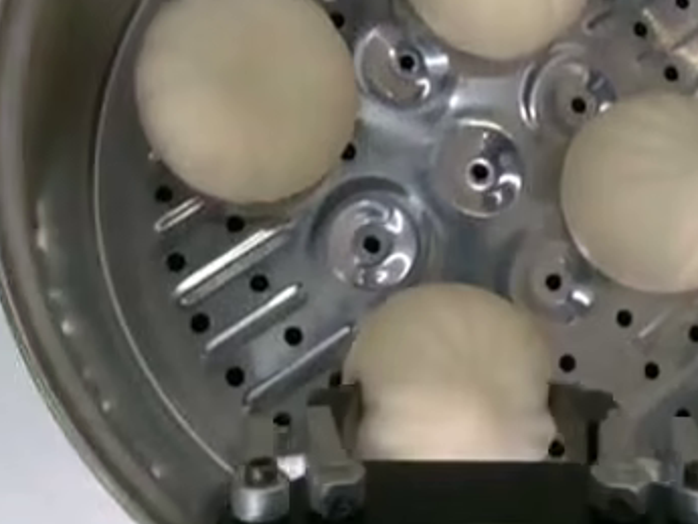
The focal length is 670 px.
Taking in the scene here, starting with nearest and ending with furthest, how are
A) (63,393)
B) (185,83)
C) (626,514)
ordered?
1. (626,514)
2. (63,393)
3. (185,83)

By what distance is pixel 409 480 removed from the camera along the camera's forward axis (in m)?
0.157

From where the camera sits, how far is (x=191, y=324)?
0.778ft

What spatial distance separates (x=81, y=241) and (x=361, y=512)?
12.1cm

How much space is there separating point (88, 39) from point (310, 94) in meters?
0.070

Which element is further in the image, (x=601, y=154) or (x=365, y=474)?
(x=601, y=154)

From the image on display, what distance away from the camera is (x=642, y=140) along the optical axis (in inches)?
8.64

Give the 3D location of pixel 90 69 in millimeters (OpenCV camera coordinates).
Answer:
(-82, -61, 222)

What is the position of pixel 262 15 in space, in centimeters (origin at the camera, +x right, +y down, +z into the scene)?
(-2.8, -7.9, 21.8)

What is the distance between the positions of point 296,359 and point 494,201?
0.093 meters

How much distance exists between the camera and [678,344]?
0.245 metres

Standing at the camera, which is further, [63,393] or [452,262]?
[452,262]

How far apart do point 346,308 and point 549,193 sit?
0.088m

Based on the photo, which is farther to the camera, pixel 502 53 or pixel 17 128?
pixel 502 53

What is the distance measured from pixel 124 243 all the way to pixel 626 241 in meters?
0.170

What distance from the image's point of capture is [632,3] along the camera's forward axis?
0.255 meters

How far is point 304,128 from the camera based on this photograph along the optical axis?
223mm

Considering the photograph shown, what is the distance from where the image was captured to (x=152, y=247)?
0.237 m

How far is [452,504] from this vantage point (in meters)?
0.148

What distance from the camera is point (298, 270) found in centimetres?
24.2

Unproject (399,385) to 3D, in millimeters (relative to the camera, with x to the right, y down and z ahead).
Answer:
(17, 40, 219)

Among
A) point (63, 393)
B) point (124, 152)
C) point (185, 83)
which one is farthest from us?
point (124, 152)

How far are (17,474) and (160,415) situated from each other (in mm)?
204
